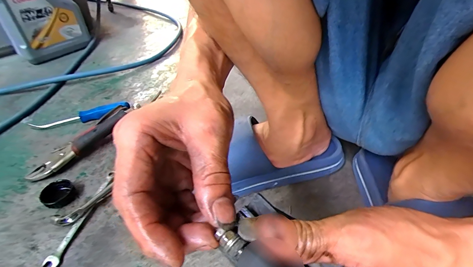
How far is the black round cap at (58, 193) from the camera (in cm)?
40.9
